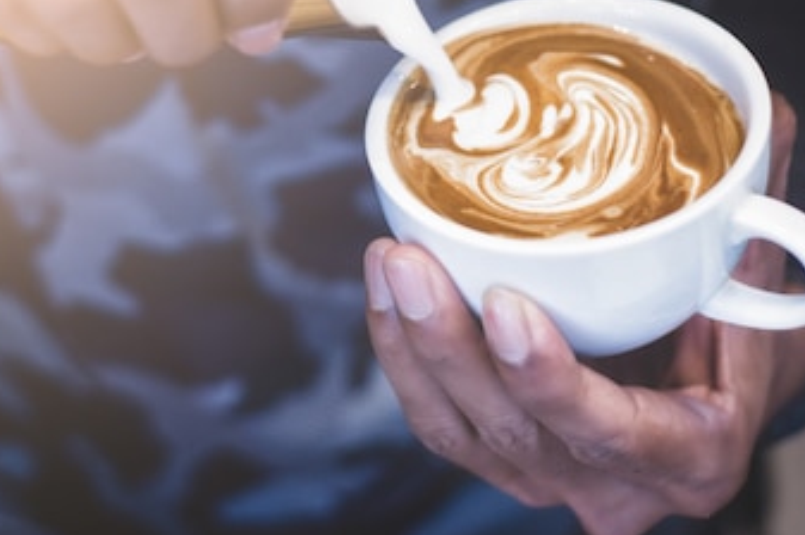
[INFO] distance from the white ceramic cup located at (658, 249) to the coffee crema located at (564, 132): 3 inches
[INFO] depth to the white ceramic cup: 18 inches
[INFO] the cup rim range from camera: 21 inches
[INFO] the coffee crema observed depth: 20 inches
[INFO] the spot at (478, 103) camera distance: 20 inches
